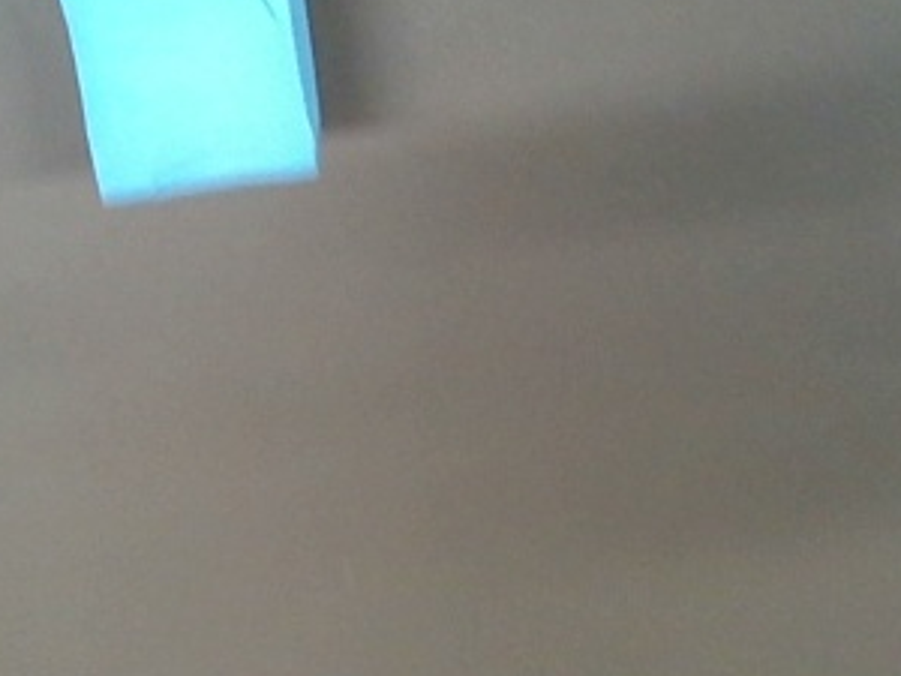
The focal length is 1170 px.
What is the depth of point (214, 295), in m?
0.391
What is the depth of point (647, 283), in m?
0.387
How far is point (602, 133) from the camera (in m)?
0.368
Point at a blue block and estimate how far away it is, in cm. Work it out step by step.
Location: (190, 40)
Endpoints: (83, 94), (310, 52)
Size in pixels = √((310 - 83)² + (94 - 52)²) = 231 px
Real size ≈ 6.2 cm
Distance = focal length · real size / size in pixels = 1170 · 6.2 / 231 = 31.4 cm
